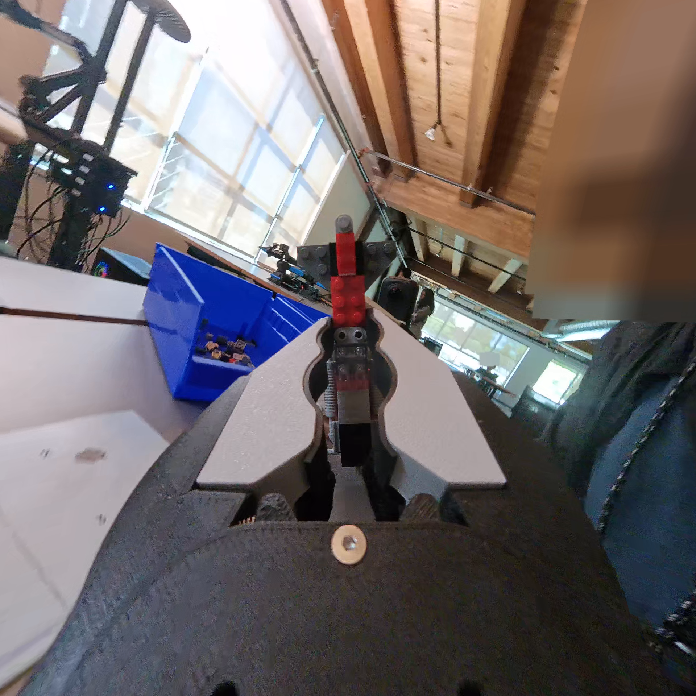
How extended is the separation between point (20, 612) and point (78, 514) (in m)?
0.046

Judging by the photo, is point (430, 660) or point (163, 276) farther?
point (163, 276)

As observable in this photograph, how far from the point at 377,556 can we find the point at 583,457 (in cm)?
38.8

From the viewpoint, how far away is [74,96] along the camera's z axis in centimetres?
108.8

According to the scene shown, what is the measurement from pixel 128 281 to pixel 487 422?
2.051 metres

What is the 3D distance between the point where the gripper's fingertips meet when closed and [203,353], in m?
0.330

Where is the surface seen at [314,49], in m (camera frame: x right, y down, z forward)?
(-0.346, -3.044, 2.977)

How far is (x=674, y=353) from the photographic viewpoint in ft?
0.899

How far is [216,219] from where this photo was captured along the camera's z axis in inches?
124.08

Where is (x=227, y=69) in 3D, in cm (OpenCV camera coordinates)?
(-103.1, -237.6, 249.0)

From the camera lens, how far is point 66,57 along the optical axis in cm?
169.2

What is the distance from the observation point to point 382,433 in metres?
0.075

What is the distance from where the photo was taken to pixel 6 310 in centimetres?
28.9

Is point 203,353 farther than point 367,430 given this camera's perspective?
Yes

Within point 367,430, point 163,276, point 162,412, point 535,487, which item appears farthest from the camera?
point 163,276

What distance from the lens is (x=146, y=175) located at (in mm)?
2387

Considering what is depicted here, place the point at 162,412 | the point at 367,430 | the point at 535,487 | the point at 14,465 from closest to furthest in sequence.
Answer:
the point at 535,487
the point at 367,430
the point at 14,465
the point at 162,412

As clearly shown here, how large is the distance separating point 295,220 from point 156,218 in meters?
2.009

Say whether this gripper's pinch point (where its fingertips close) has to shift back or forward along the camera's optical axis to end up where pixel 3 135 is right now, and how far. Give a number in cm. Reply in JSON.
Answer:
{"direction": "forward", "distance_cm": 73.5}

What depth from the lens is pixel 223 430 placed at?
0.076 m

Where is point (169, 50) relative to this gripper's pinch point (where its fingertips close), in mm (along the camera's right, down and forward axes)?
(-1291, -2141, 1963)

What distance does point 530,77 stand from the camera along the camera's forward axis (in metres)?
2.661

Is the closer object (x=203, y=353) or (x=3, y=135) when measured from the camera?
(x=203, y=353)

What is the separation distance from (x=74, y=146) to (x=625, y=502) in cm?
170.6

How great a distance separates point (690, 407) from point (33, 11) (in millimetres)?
2908

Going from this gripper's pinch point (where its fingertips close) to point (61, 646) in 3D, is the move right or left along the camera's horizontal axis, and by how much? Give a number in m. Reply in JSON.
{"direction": "left", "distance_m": 0.042}

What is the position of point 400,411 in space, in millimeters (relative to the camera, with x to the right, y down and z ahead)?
(15, 18, 82)
